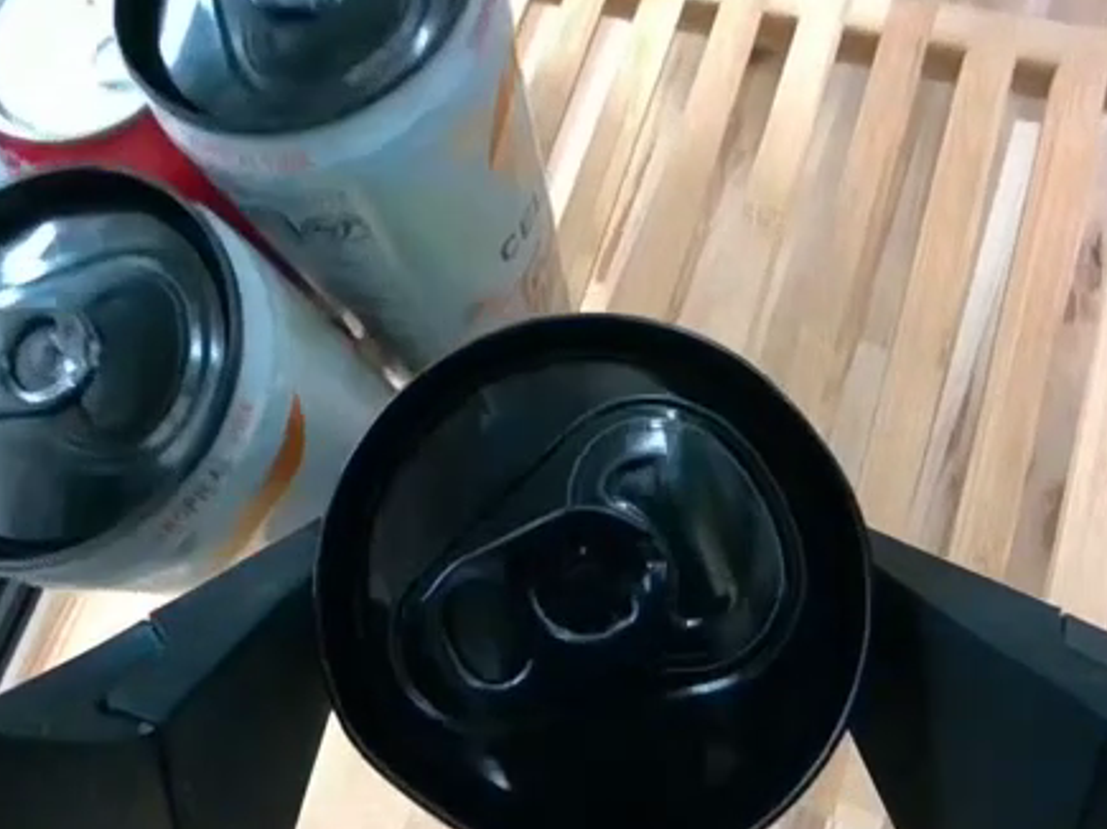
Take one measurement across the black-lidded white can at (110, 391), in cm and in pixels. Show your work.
Physical size ≈ 4.9 cm
Endpoints: (4, 572), (213, 217)
Apparent size = sqrt((213 - 4)^2 + (572 - 217)^2) = 412 px
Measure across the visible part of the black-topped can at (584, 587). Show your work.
Physical size ≈ 5.7 cm
Endpoints: (316, 587), (869, 587)
Apparent size = 869 - 316 = 553 px
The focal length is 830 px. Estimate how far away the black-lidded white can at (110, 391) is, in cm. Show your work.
Distance from the camera = focal length * physical size / apparent size = 830 * 4.9 / 412 = 9.9 cm
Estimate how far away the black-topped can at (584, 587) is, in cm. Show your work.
Distance from the camera = focal length * physical size / apparent size = 830 * 5.7 / 553 = 8.6 cm
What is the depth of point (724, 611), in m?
0.081
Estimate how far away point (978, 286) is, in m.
0.245
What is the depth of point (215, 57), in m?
0.113
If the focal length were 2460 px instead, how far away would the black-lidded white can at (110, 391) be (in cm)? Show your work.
Distance from the camera = focal length * physical size / apparent size = 2460 * 4.9 / 412 = 29.3 cm
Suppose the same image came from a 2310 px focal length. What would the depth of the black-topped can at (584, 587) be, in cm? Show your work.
Distance from the camera = focal length * physical size / apparent size = 2310 * 5.7 / 553 = 23.8 cm
